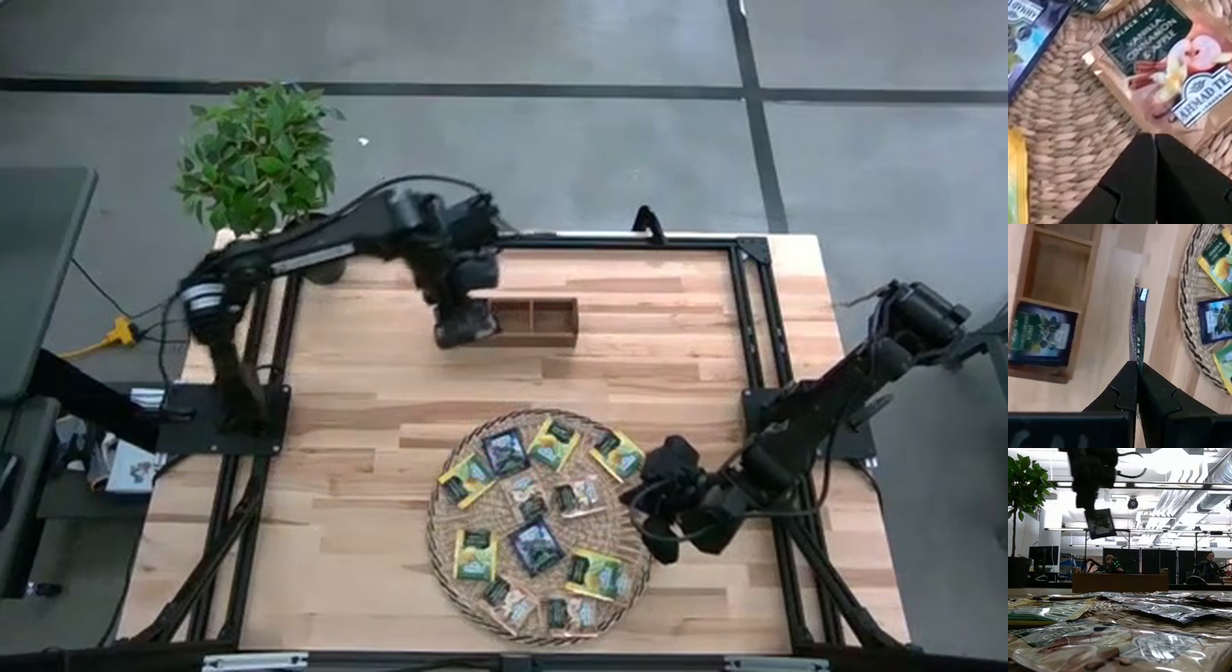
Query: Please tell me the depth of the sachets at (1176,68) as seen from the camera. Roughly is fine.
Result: 189mm
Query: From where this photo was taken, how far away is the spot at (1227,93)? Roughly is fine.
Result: 178mm
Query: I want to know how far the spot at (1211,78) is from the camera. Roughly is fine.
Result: 182mm
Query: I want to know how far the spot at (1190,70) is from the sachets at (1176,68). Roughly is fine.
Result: 7mm
